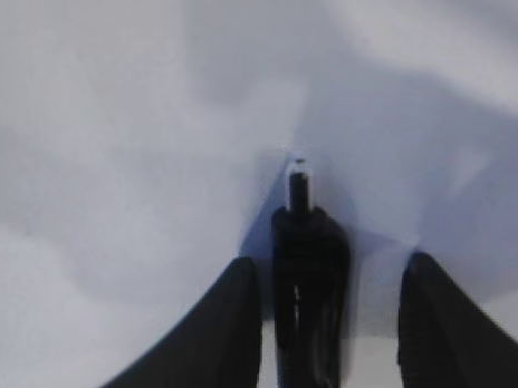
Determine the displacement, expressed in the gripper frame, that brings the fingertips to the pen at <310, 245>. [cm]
0.3 centimeters to the left, 1.3 centimeters up, 1.0 centimeters back
